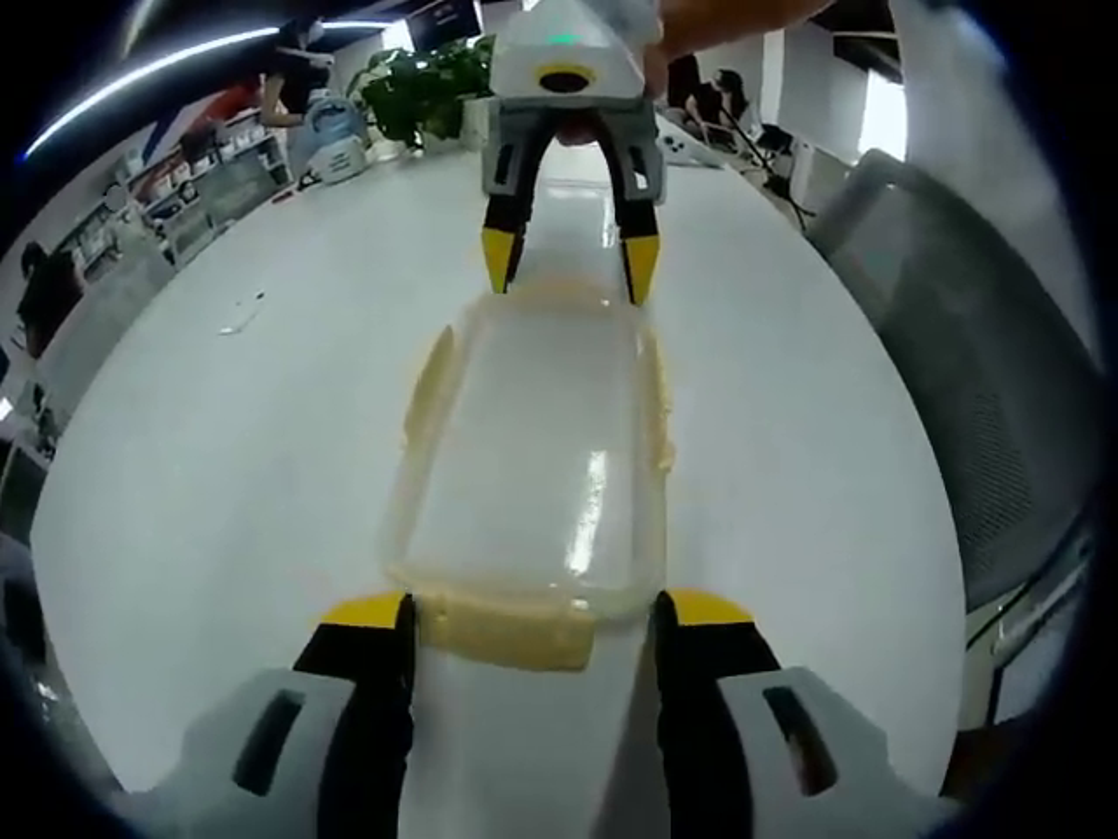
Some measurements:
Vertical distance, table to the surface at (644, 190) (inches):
2.9
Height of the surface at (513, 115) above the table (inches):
4.6
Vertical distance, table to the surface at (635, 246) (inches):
1.6
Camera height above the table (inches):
5.4
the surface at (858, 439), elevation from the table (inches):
0.0
